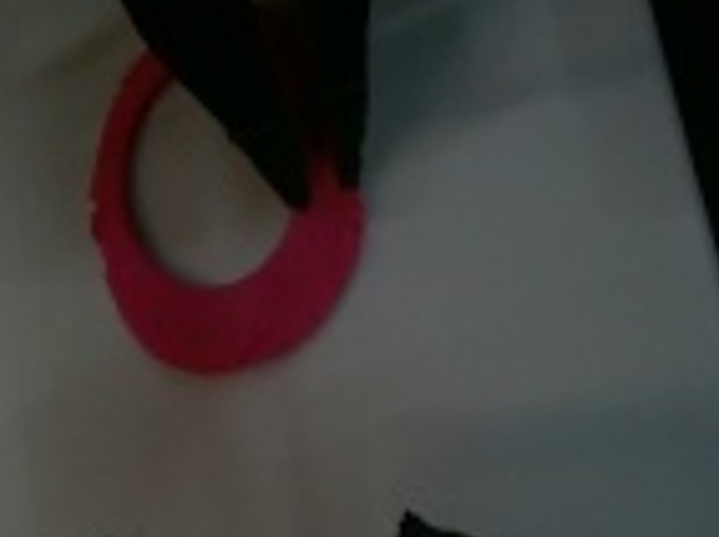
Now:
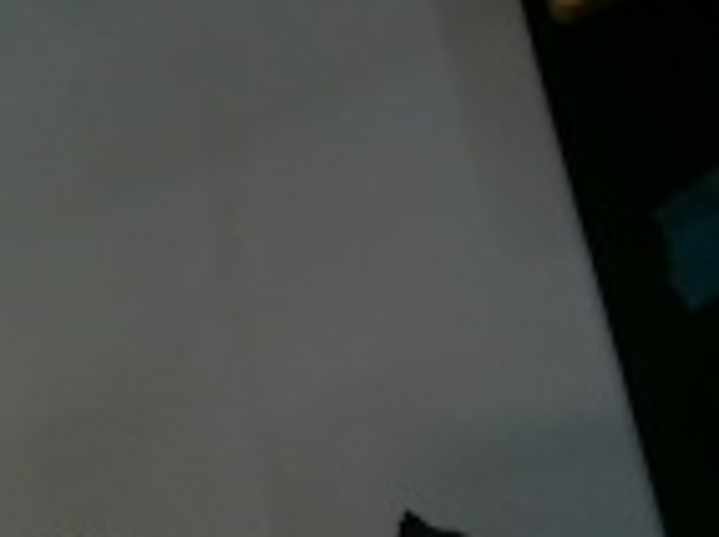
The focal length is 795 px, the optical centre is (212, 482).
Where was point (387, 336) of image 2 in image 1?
[480, 303]
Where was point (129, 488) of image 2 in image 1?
[199, 461]
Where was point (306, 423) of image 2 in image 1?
[391, 394]
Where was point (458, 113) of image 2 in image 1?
[560, 62]
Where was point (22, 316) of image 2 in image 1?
[86, 279]
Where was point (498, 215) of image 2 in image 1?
[604, 172]
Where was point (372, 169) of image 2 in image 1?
[464, 123]
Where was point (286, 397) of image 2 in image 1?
[369, 367]
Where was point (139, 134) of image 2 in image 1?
hidden
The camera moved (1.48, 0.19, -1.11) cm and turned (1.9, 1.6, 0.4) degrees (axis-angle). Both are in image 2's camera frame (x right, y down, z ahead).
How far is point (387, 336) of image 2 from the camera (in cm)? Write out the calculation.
Match in image 1: (480, 303)
Lens distortion: small, but non-square pixels can throw off triangulation
Depth by eye ≈ 21.7 cm
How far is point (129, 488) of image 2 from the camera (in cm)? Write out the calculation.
Match in image 1: (199, 461)
Lens distortion: small
With the camera's turn undone = (199, 461) rotated by (-1.9, -1.6, -0.4) degrees = (177, 488)
Disparity in x = 177 − 129 = 48 px
Pixels from centre = 177 − 212 = -35 px
Depth = (focal length × move right − pixels from centre × move ahead) ÷ disparity = (795 × 1.48 − (-35) × (-1.11)) ÷ 48 = (1176.6 − 38.85) ÷ 48 = 1137.75 ÷ 48 = 23.7 cm
